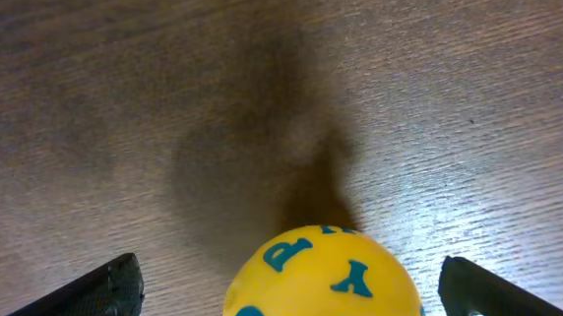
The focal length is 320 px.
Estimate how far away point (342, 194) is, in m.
0.130
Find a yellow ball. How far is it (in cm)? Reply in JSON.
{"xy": [322, 283], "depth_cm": 8.4}
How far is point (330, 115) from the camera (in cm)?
12.0
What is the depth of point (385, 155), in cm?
12.5
